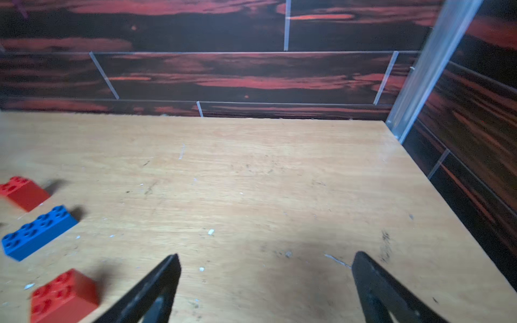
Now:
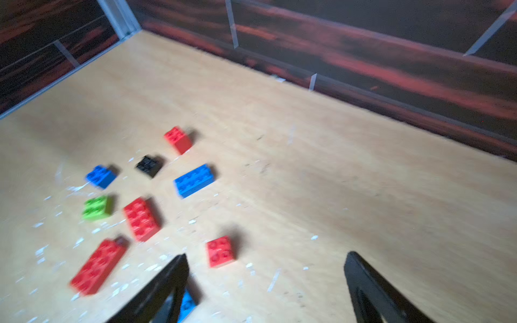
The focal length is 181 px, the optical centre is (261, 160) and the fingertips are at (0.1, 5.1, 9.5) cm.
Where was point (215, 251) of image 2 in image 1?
[45, 297]
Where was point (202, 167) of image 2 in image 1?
[55, 209]
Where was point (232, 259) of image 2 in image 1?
[77, 298]
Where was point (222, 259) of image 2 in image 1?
[54, 303]
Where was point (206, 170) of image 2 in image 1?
[61, 211]
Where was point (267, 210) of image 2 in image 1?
[152, 227]
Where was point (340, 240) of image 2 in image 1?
[239, 223]
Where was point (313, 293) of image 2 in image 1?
[213, 293]
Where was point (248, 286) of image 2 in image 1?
out of view
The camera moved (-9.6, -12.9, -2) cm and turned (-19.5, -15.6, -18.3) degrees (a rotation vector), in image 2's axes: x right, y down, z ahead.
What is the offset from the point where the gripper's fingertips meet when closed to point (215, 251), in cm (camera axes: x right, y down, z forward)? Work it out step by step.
Match in image 1: (45, 297)
Lens distortion: small
Without the rotation = (45, 297) rotated by (19.5, 15.6, 18.3) degrees = (138, 157)
Shift in y = 157 − 251 = -94 px
Pixels from centre = 157 − 160 = -3 px
Depth = (focal length × move down − pixels from centre × move ahead) ÷ shift = (181 × (-12.9) − (-3) × (-2)) ÷ (-94) = (-2334.9 − 6) ÷ (-94) = -2340.9 ÷ (-94) = 24.9 cm
Right of the camera ≈ -6.3 cm
Down from the camera ≈ 11.7 cm
From the fingertips = (right, down, depth) − fingertips = (-6.3, 11.7, 24.9) − (0.1, 5.1, 9.5) = (-6.4, 6.6, 15.4) cm
Between the fingers? no
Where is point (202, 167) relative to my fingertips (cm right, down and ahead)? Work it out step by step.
Match in image 1: (55, 209)
Lens distortion: small
Without the rotation = (55, 209) rotated by (19.5, 15.6, 18.3) degrees = (145, 96)
Shift in y = 96 − 167 = -71 px
Pixels from centre = 96 − 160 = -64 px
Depth = (focal length × move down − pixels from centre × move ahead) ÷ shift = (181 × (-12.9) − (-64) × (-2)) ÷ (-71) = (-2334.9 − 128) ÷ (-71) = -2462.9 ÷ (-71) = 34.7 cm
Right of the camera ≈ -11.2 cm
Down from the camera ≈ 1.2 cm
From the fingertips = (right, down, depth) − fingertips = (-11.2, 1.2, 34.7) − (0.1, 5.1, 9.5) = (-11.3, -3.9, 25.2) cm
Between the fingers? no
